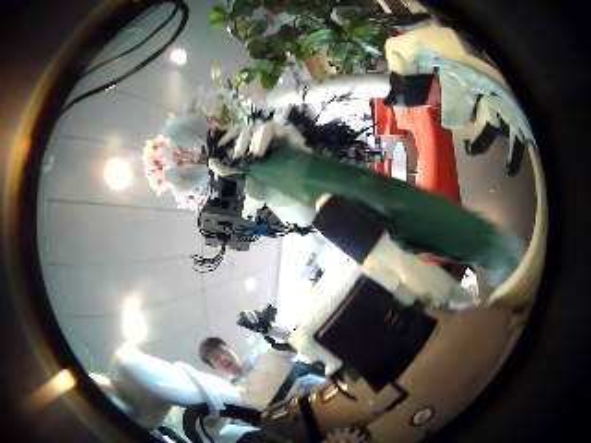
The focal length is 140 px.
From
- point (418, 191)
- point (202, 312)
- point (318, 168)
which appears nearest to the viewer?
point (418, 191)

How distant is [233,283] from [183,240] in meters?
1.287

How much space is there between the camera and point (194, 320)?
1.548m

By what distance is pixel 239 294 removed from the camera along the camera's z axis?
8.177 ft

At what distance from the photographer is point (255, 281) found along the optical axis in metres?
2.982

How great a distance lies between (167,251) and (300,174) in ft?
6.589

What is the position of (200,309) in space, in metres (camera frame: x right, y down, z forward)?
(-1.413, 1.412, 1.679)

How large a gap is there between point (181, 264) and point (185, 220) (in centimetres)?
59.4

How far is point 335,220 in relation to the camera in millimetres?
64

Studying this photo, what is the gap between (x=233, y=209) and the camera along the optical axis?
0.520ft

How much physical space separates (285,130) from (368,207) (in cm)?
9.5

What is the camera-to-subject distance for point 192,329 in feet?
4.844

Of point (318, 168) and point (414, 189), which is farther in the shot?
point (318, 168)

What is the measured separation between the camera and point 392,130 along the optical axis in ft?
6.728

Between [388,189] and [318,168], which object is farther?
[318,168]

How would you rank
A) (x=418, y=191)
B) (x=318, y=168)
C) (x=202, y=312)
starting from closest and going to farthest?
(x=418, y=191), (x=318, y=168), (x=202, y=312)

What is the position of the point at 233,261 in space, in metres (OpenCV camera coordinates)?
(-1.059, 0.788, 2.397)

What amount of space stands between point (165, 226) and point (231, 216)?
1.848m

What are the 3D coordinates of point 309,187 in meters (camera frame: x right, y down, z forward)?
(0.010, -0.018, 0.081)

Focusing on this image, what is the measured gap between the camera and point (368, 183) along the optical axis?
0.061 meters

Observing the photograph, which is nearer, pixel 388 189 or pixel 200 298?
pixel 388 189

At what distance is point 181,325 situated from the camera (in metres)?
1.328

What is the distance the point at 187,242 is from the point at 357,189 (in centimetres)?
211.3
